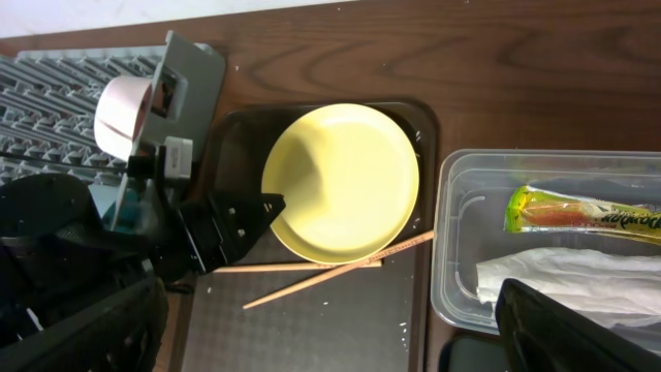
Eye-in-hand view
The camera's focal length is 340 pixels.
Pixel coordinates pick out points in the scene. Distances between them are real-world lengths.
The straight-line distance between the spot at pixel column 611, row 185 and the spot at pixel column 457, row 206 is 132 millimeters.
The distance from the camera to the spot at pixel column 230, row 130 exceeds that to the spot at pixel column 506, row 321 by 376 millimeters.
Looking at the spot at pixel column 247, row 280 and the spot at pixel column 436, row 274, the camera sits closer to the spot at pixel column 436, row 274.
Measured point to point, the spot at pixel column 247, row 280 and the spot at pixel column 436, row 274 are 220 millimeters apart.
